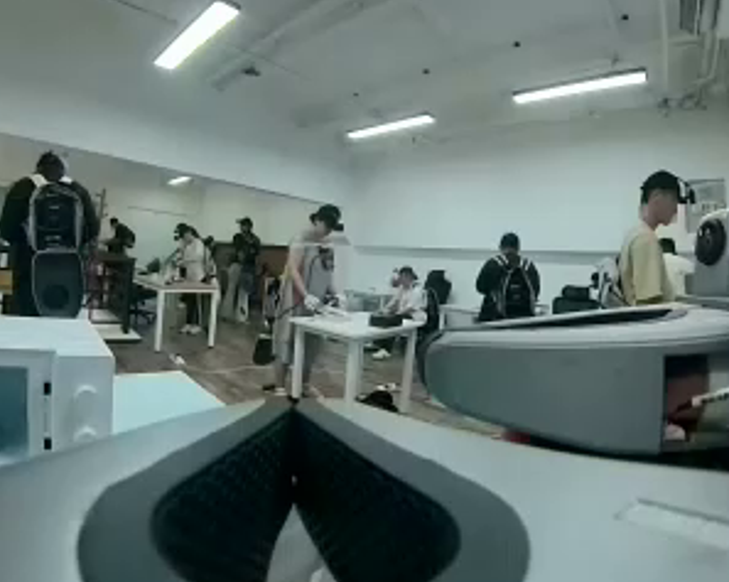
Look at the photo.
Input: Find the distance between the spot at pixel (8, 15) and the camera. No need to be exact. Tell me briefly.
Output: About 2.0 m.
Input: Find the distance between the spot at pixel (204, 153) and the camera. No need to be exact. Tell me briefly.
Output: About 4.1 m.
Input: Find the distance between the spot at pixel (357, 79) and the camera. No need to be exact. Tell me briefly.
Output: About 3.9 m.
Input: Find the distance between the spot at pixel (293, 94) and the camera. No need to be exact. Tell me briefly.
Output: About 4.3 m.
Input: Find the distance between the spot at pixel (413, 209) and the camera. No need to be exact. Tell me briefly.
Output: About 5.6 m.
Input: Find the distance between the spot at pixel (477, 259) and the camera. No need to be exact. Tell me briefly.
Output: About 5.2 m.
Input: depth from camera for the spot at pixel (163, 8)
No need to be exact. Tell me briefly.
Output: Depth: 2.6 m.
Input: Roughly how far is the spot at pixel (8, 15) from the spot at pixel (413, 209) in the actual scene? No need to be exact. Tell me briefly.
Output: That's roughly 5.8 m.
